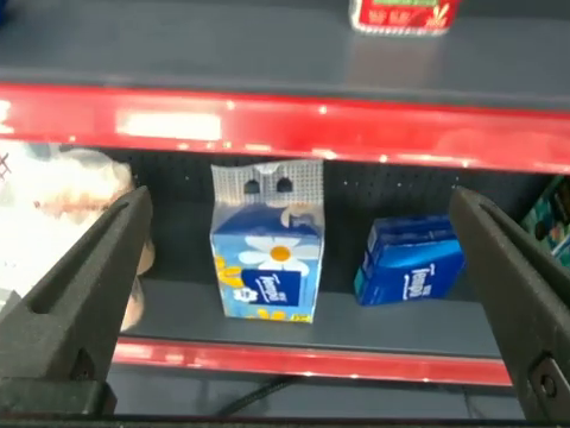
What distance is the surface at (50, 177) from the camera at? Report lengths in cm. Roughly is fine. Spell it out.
fifty-one centimetres
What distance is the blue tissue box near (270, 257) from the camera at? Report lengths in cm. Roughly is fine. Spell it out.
forty-eight centimetres
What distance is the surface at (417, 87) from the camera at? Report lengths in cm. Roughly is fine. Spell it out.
twenty-seven centimetres
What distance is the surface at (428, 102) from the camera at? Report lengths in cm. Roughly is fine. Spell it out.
twenty-seven centimetres
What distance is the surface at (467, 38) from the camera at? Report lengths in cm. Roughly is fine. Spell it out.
thirty-three centimetres
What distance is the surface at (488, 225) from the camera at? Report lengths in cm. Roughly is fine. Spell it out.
eleven centimetres
